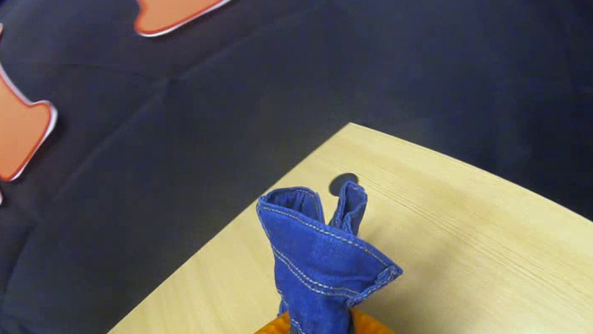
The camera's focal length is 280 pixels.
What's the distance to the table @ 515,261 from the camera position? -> about 19.6 cm
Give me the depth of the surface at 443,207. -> about 30.3 cm
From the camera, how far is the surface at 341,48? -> about 42.5 cm
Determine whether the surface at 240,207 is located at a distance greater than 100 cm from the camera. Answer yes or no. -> no
